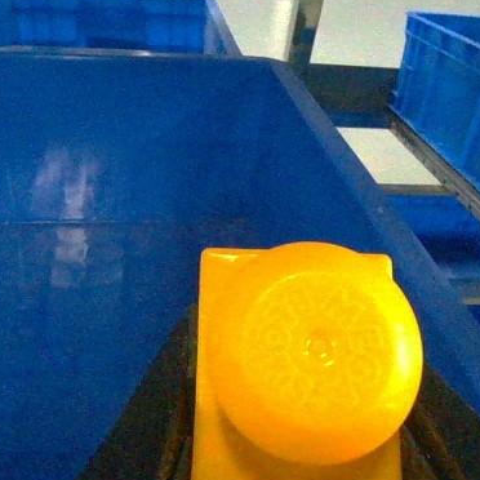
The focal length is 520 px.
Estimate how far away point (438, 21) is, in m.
0.88
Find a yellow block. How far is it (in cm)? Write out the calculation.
Pixel: (309, 378)
Edge pixels: (196, 378), (417, 388)
Span in pixels = √((417 - 196)² + (388 - 378)²) = 221 px
Real span ≈ 2.9 cm
Depth = focal length × real span / span in pixels = 520 × 2.9 / 221 = 6.8 cm
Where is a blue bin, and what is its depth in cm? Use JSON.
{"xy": [9, 17], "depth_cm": 77.8}
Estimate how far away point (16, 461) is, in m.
0.32
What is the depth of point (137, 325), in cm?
41.2
